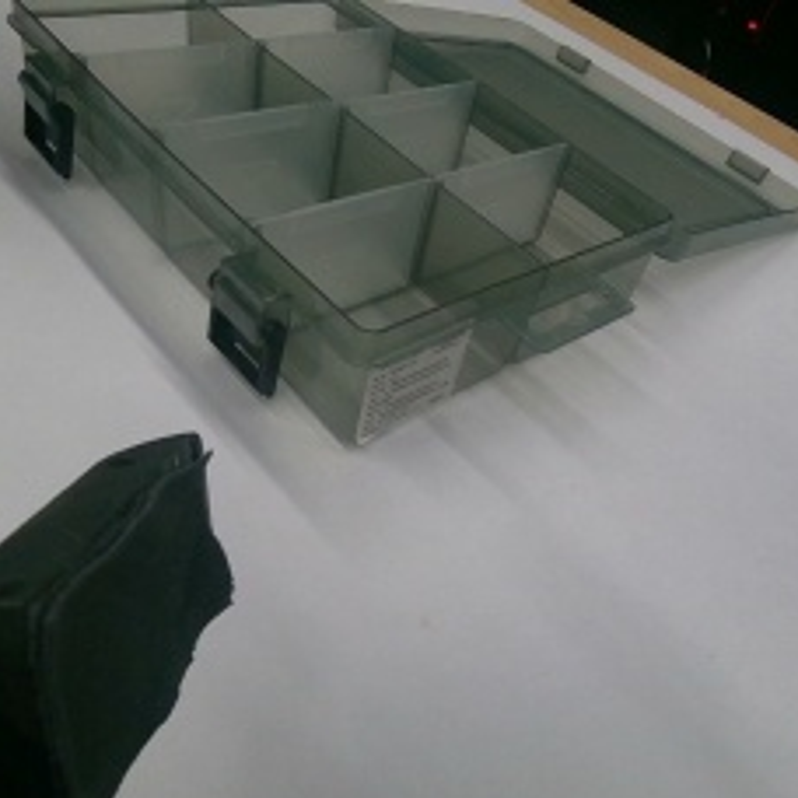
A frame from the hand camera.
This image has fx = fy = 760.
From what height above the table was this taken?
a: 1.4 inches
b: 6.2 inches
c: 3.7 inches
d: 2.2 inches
b
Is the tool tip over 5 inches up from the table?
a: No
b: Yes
a
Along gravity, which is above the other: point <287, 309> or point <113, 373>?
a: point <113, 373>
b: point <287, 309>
b
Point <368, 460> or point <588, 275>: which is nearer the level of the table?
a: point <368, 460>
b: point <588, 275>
a
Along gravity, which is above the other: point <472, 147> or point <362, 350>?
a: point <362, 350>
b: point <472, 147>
a
